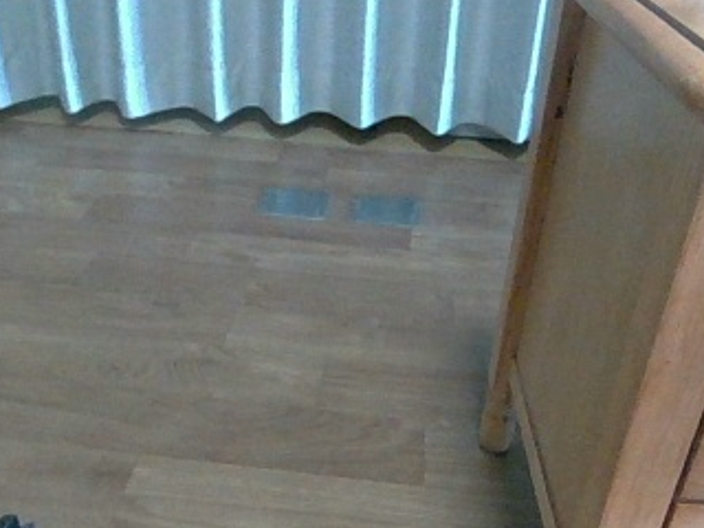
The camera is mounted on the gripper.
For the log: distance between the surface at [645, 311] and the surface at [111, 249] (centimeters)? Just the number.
108.1

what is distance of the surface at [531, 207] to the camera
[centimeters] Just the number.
83.4

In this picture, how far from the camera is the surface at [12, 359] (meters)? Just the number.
1.100

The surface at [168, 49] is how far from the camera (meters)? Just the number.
1.907

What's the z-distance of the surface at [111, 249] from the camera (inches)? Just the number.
55.5

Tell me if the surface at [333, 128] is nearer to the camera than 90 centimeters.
no

